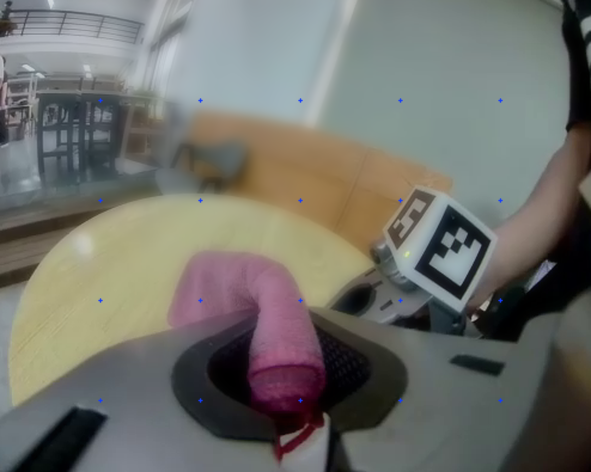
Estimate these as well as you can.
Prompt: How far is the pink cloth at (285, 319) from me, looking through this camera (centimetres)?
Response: 7.9

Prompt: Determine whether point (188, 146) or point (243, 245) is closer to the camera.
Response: point (243, 245)

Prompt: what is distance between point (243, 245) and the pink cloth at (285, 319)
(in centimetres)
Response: 25.5

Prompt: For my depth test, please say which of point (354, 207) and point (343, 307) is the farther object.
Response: point (354, 207)

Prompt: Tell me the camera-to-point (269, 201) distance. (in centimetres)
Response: 113.9

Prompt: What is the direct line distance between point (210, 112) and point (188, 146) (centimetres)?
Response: 43.1

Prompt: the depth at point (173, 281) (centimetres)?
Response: 20.2

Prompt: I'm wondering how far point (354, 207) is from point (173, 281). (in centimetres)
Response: 84.7

